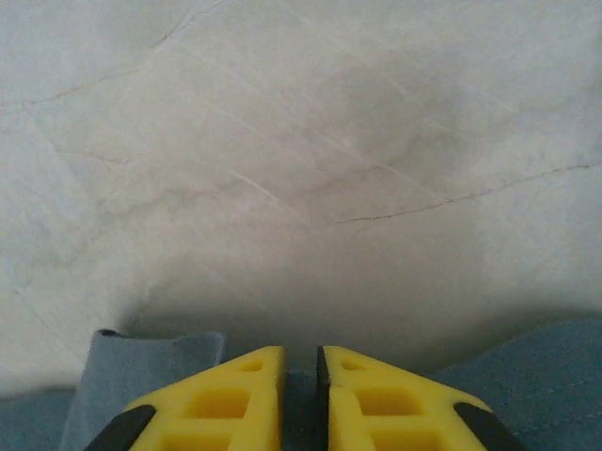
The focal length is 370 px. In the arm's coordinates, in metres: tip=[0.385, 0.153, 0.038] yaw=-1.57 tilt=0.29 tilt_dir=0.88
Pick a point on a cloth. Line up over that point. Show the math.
Cloth: at (540, 381)
Going straight down, the gripper lands at: (319, 317)
Offset right in the image ≈ 0.058 m
Offset up in the image ≈ -0.002 m
Image right, in the arm's axes = (cos(yaw), sin(yaw)) = (cos(-1.57), sin(-1.57)) = (0.001, -1.000)
Image up, in the arm's axes = (-sin(yaw), cos(yaw)) = (1.000, 0.001)
Move = offset right × image right + offset up × image up = 0.058 × (0.001, -1.000) + (-0.002) × (1.000, 0.001) = (-0.002, -0.058) m
New position = tip + move = (0.385, 0.153) + (-0.002, -0.058) = (0.383, 0.095) m
Distance to move = √((-0.002)² + (-0.058)²) = 0.058 m
Lined up before the move (within 0.02 m)? 0.058 ≥ 0.02, so no
